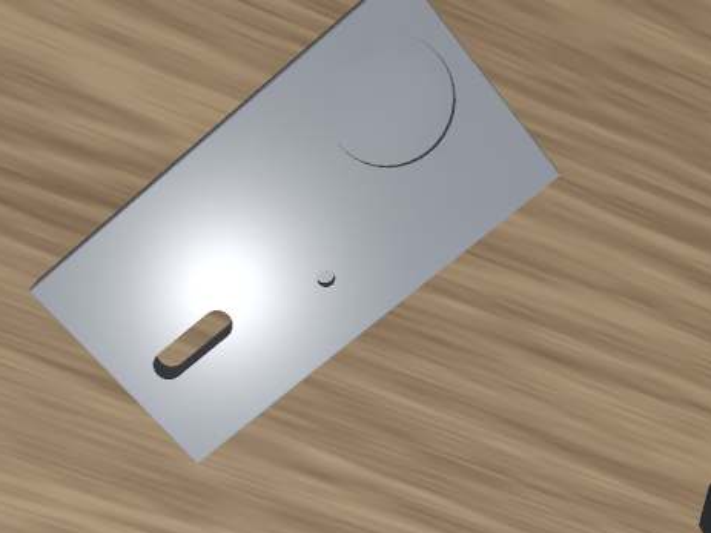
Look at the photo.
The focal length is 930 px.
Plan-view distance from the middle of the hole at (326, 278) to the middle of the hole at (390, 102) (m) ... 0.054
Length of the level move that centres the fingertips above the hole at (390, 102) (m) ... 0.052
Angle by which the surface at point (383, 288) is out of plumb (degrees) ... 90
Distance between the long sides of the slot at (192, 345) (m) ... 0.009
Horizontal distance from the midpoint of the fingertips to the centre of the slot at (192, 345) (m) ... 0.045
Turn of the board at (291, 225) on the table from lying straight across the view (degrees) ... 39
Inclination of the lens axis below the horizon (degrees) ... 74
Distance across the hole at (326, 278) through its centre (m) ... 0.005
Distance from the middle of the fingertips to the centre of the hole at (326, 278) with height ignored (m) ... 0.034
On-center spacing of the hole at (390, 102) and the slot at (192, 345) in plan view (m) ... 0.092
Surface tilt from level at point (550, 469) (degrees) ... 0
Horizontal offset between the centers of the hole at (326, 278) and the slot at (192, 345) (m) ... 0.045
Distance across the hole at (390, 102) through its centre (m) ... 0.037
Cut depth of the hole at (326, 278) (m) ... 0.005
